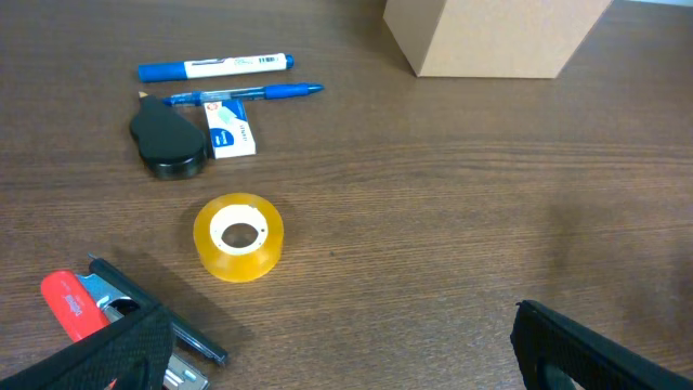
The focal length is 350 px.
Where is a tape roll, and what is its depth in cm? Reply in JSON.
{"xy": [236, 264], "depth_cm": 20.6}
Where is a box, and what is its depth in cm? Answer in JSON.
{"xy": [466, 38], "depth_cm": 36.0}
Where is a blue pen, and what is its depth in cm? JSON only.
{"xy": [285, 91], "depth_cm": 32.1}
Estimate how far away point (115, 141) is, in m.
0.266
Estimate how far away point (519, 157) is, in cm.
33.4
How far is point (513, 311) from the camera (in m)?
0.236
